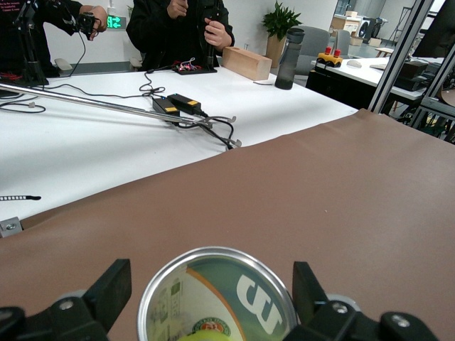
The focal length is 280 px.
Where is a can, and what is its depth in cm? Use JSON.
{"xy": [215, 288], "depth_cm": 17.0}
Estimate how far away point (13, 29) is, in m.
0.789
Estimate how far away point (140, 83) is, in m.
0.985
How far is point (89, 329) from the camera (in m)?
0.085
